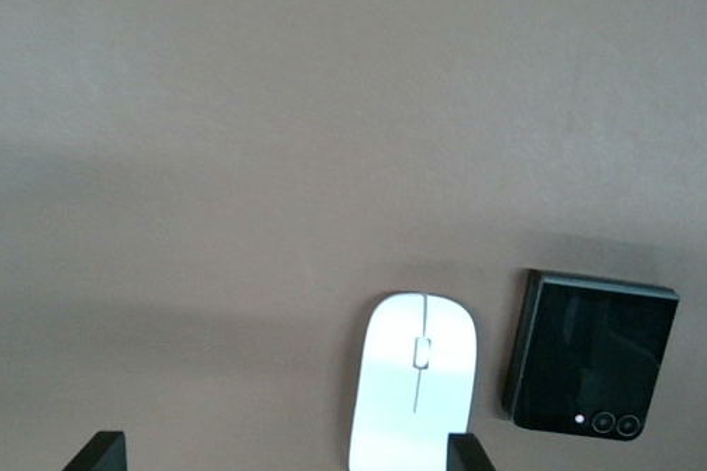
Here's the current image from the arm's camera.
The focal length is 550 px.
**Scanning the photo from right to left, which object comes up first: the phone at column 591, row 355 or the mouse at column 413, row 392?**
the phone

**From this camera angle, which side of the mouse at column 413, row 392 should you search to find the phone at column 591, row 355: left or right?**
right

